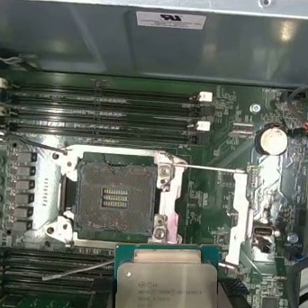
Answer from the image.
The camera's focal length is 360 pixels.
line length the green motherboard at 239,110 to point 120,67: 10 centimeters
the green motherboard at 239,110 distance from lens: 27 centimeters
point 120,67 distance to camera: 25 centimeters
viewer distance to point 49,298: 27 centimeters
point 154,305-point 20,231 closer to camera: point 154,305
